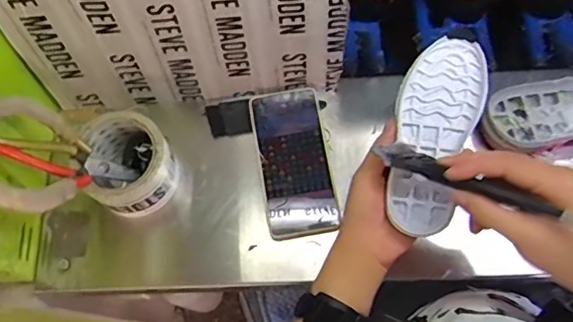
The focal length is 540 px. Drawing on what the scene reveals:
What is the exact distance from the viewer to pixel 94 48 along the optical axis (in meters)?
0.561

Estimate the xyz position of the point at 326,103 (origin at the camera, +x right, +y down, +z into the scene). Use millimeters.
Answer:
(47, -68, 641)

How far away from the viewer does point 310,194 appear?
0.594 m

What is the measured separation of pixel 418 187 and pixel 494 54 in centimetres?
31.1

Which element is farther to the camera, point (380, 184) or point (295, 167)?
point (295, 167)

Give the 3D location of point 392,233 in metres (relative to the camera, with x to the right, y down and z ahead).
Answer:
(0.095, 0.064, 0.481)

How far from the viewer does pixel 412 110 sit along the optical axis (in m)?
0.483

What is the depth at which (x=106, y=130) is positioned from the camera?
578mm

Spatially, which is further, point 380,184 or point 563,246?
point 380,184

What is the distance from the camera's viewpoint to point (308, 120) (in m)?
0.616

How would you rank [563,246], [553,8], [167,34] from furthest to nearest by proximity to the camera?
[553,8] → [167,34] → [563,246]

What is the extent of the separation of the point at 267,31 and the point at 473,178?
25.5cm

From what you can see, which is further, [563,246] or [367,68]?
[367,68]

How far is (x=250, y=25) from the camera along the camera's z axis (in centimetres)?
54.0

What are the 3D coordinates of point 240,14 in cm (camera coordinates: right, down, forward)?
(-4.4, -14.3, 52.5)

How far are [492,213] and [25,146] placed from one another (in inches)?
16.53

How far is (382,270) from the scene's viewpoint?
1.574 feet

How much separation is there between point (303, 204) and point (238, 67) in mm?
168

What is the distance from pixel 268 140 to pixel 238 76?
80 mm

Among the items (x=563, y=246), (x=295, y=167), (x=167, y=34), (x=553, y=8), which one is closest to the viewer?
(x=563, y=246)

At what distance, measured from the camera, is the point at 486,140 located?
0.598 metres

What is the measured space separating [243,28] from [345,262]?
251 millimetres

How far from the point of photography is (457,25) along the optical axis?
69.4cm
